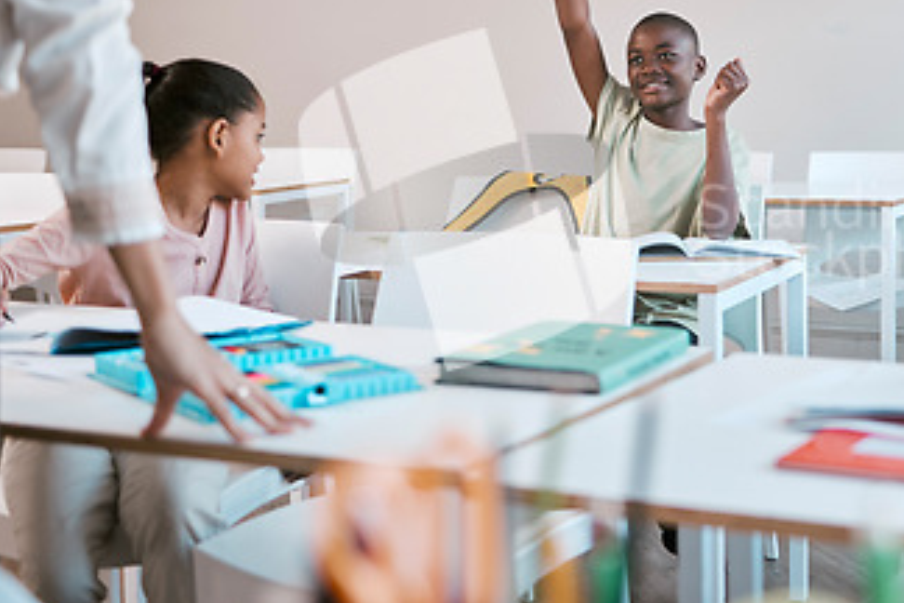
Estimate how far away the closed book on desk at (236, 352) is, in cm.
156.7
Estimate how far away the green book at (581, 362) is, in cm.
151.9
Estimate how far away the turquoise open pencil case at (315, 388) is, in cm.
144.3
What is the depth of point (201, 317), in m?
1.730
